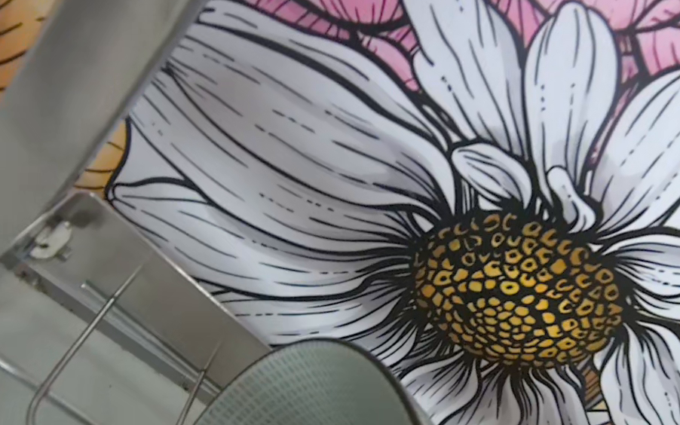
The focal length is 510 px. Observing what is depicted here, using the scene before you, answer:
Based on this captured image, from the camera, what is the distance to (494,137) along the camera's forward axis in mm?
194

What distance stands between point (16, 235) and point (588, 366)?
0.791 feet

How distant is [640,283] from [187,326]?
0.190 metres

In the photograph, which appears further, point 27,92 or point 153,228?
point 153,228

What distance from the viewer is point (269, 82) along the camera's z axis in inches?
7.80

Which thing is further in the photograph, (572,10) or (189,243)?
(189,243)

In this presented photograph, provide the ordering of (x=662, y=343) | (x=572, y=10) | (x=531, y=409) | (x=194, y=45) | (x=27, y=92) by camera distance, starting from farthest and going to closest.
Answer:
1. (x=531, y=409)
2. (x=662, y=343)
3. (x=194, y=45)
4. (x=572, y=10)
5. (x=27, y=92)

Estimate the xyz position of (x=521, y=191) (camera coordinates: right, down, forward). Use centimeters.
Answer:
(7.4, -0.7, 20.2)

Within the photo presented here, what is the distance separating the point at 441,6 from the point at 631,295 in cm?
14.4

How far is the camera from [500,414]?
0.264 m

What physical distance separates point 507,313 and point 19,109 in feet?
0.638

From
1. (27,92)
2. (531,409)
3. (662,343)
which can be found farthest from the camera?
(531,409)

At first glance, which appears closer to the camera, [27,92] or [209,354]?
[27,92]

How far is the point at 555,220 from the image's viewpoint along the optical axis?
0.206 m

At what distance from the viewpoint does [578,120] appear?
0.186 metres

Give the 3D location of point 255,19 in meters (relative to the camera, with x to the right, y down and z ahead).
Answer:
(-0.027, -0.059, 0.189)

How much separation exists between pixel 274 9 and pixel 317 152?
0.048 m

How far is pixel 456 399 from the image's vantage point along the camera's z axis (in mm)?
262

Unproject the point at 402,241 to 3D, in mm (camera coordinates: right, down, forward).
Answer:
(28, 14, 220)

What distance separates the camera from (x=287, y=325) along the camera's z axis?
0.833 ft

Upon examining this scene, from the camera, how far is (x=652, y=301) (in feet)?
0.710

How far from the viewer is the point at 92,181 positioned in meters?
0.229

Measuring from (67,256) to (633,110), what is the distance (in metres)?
0.192
